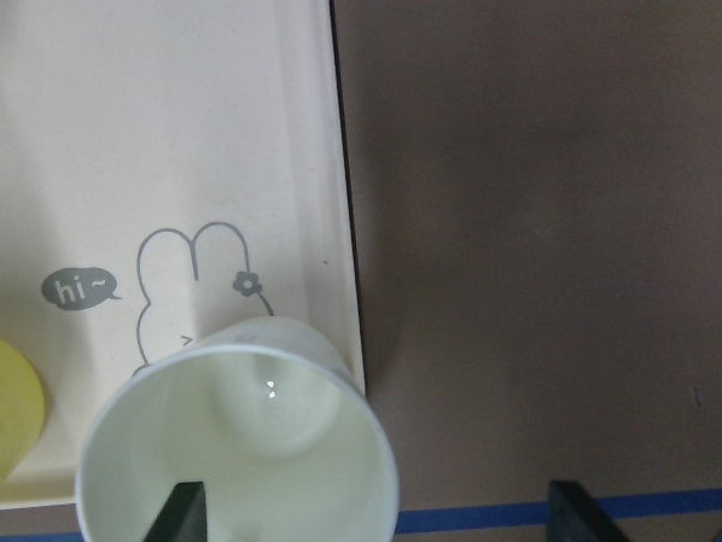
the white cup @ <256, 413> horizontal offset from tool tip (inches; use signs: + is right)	-1.8
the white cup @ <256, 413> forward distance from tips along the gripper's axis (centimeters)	5.9
